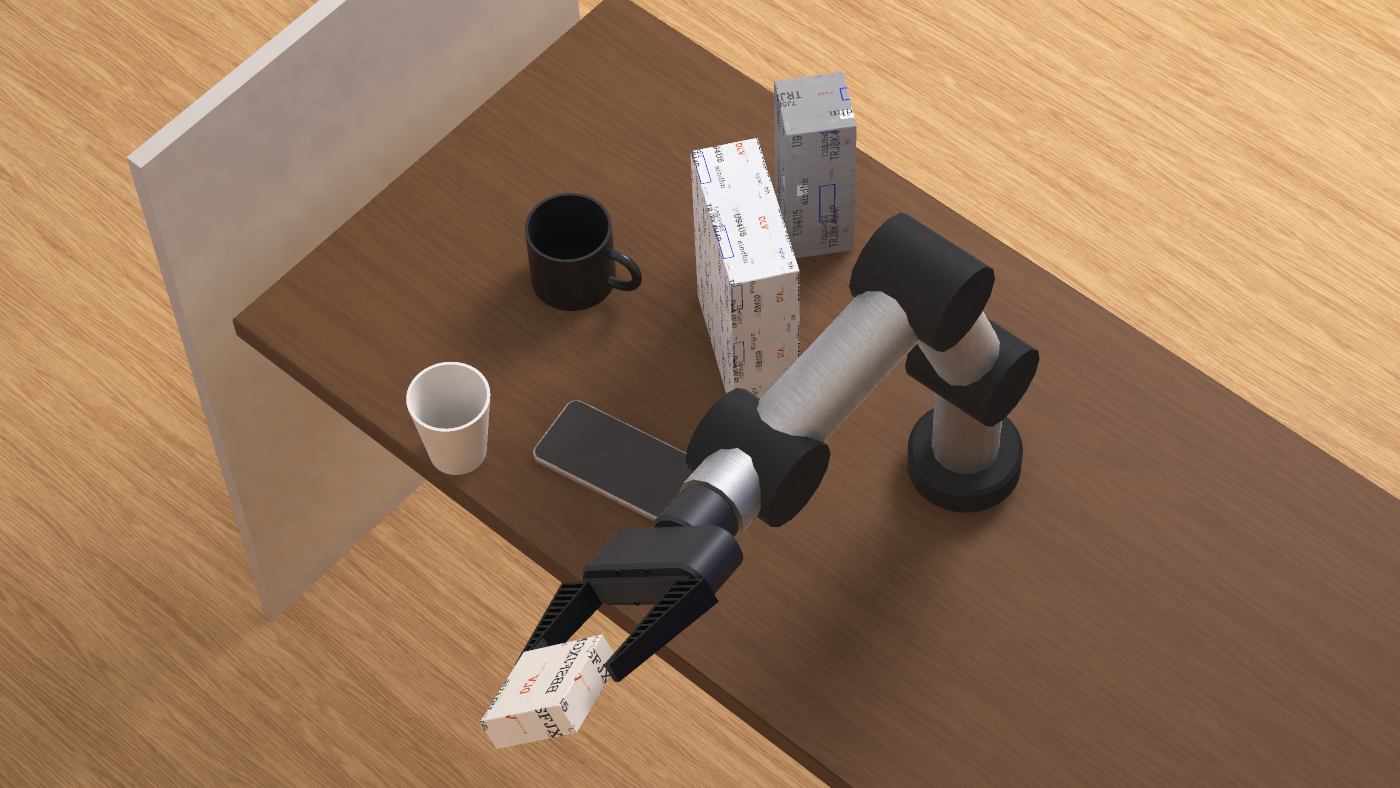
extra camera distance point (30, 223) compared to the box at (548, 692):
1.6 meters
sensor-to-cup at (451, 415) distance:
2.8 meters
distance from the phone at (613, 459) to the box at (548, 692):
0.6 meters
real distance point (614, 272) to the cup at (451, 415):
0.2 meters
